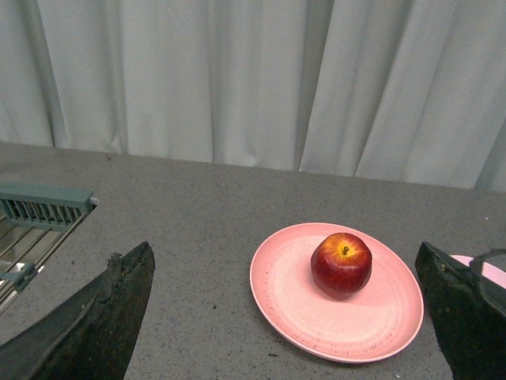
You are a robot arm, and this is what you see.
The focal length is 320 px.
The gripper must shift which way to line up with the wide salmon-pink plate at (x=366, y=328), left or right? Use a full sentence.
Relative to my fingers, the wide salmon-pink plate at (x=366, y=328) is on my right.
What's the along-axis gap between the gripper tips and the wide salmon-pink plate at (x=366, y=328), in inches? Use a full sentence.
The forward distance from the fingertips along the tool axis to the wide salmon-pink plate at (x=366, y=328) is 7.0 in.
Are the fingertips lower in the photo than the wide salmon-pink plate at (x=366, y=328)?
No.
